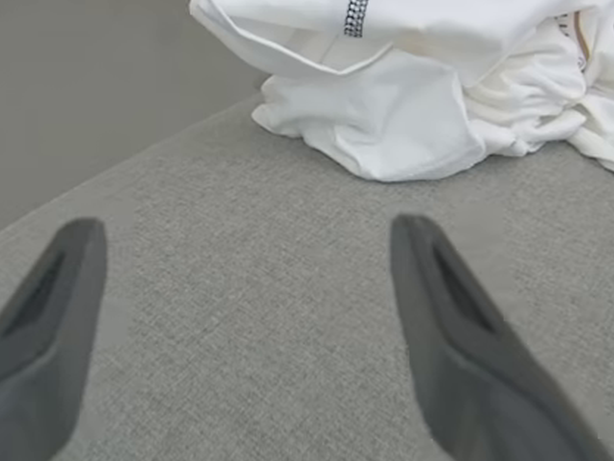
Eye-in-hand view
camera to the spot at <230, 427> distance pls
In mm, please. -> Maybe 239 millimetres.
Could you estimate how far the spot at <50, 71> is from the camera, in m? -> Its depth is about 1.124 metres.
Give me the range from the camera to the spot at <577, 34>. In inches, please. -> It's 15.2 inches away.
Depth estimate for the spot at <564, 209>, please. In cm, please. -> Depth: 35.1 centimetres.
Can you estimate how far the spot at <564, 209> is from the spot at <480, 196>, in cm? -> Roughly 3.8 centimetres.
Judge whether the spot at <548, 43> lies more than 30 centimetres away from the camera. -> yes
